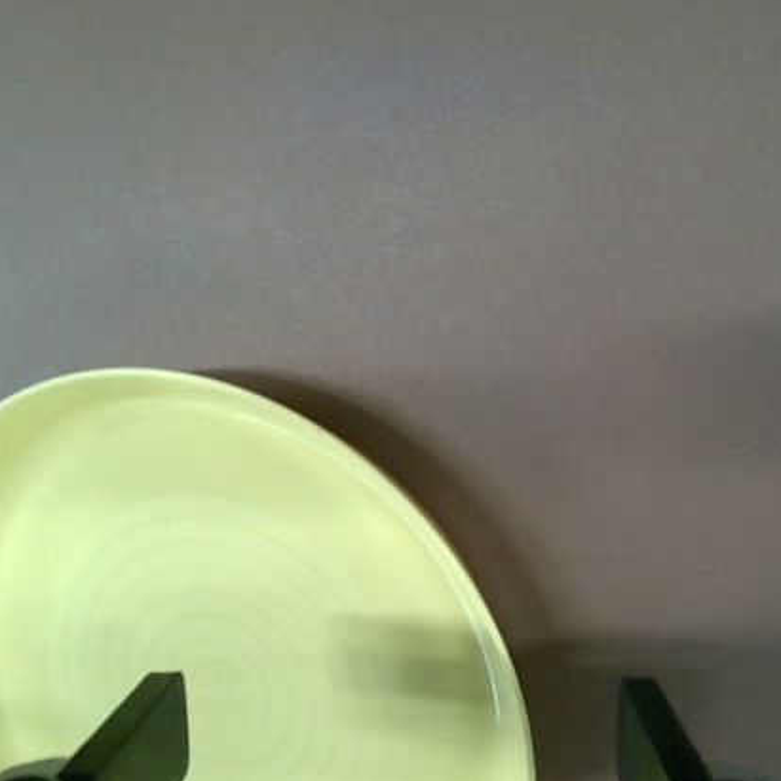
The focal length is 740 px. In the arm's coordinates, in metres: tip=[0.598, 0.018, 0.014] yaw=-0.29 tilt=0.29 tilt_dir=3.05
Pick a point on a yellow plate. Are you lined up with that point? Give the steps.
Yellow plate: at (122, 525)
Where the gripper would land: (428, 668)
Error right in the picture ≈ -0.085 m
Error up in the picture ≈ 0.029 m
Picture right, in the arm's axes = (cos(yaw), sin(yaw)) = (cos(-0.29), sin(-0.29)) = (0.958, -0.286)
Picture up, in the arm's axes = (-sin(yaw), cos(yaw)) = (0.286, 0.958)
Move = error right × picture right + error up × picture up = -0.085 × (0.958, -0.286) + 0.029 × (0.286, 0.958) = (-0.073, 0.052) m
New position = tip + move = (0.598, 0.018) + (-0.073, 0.052) = (0.525, 0.070) m
Length of the move = √((-0.073)² + 0.052²) = 0.090 m
Lined up (within 0.02 m)? 0.090 ≥ 0.02, so no
